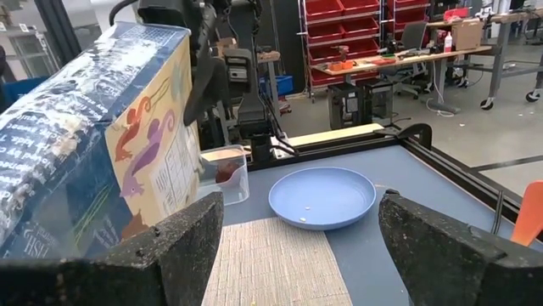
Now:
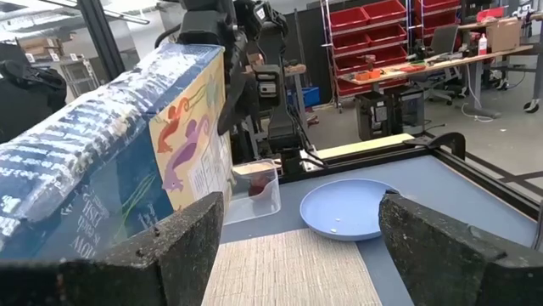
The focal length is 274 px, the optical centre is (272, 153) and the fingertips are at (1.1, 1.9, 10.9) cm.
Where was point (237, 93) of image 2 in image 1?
[206, 79]
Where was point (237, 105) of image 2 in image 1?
[205, 91]
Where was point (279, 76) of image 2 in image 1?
[251, 61]
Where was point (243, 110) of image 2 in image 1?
[211, 96]
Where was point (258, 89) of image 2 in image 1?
[227, 74]
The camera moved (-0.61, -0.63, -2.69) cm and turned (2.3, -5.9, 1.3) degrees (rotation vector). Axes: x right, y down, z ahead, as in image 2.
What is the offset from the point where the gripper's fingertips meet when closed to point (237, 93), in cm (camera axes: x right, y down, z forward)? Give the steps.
Same point in image 1: (206, 79)
Lens distortion: small
Without the rotation = (206, 79) rotated by (-2.3, 5.9, -1.3) degrees = (234, 93)
Parallax in x = 234 - 237 = -3 px, too small to triangulate
Depth by eye ≈ 31.8 cm
Right of the camera = (x - centre x) · depth / focal length = (237 - 272) · 31.8 / 274 = -4.1 cm
Down from the camera = (y - centre y) · depth / focal length = (93 - 153) · 31.8 / 274 = -7.0 cm
Offset = (right, down, depth) - fingertips = (-4.1, -7.0, 31.8) - (1.1, 1.9, 10.9) = (-5.2, -8.9, 20.9) cm
Between the fingers? no
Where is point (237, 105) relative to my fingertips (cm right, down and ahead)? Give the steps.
Same point in image 1: (205, 91)
Lens distortion: small
Without the rotation = (205, 91) rotated by (-2.3, 5.9, -1.3) degrees = (233, 105)
Parallax in x = 233 - 237 = -4 px, too small to triangulate
Depth by eye ≈ 32.2 cm
Right of the camera = (x - centre x) · depth / focal length = (237 - 272) · 32.2 / 274 = -4.1 cm
Down from the camera = (y - centre y) · depth / focal length = (105 - 153) · 32.2 / 274 = -5.6 cm
Offset = (right, down, depth) - fingertips = (-4.1, -5.6, 32.2) - (1.1, 1.9, 10.9) = (-5.2, -7.5, 21.3) cm
Between the fingers? no
